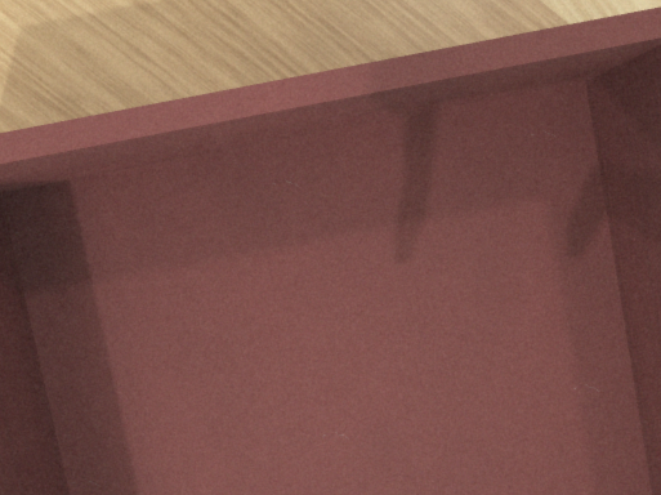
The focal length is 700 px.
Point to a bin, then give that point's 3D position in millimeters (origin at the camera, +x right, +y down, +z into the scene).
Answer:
[367,315], at (13, 23, 236)

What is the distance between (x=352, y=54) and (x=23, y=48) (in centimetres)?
10.9

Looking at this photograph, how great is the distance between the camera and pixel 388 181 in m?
0.233

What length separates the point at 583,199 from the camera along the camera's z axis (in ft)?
0.758

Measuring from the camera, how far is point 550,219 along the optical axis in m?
0.232

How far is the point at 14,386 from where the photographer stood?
22.2cm

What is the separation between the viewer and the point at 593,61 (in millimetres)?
180

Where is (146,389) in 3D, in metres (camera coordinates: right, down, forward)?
(-0.062, 0.048, 0.240)

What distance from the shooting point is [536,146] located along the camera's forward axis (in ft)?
0.755

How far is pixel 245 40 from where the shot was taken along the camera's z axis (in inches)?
9.20

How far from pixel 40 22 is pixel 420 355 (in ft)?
0.551

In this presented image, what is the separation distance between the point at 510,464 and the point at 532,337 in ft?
0.147

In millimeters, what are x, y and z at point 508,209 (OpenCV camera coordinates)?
(60, -13, 232)

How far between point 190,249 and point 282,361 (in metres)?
0.049

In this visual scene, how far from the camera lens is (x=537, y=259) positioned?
0.233 m
